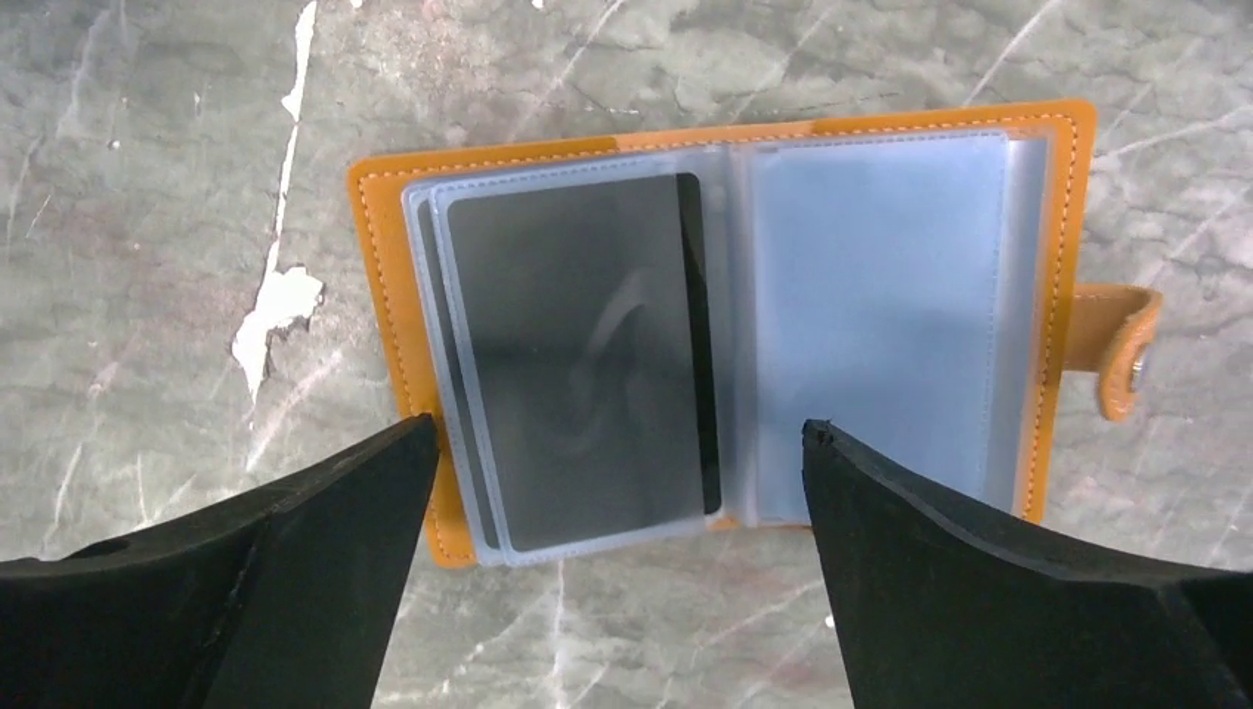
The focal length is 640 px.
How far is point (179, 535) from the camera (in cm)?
8.0
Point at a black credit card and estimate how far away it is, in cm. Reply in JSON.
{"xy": [577, 356], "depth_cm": 14.4}
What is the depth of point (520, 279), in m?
0.137
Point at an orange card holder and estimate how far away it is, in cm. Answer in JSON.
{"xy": [887, 296], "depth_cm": 14.4}
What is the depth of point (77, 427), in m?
0.150
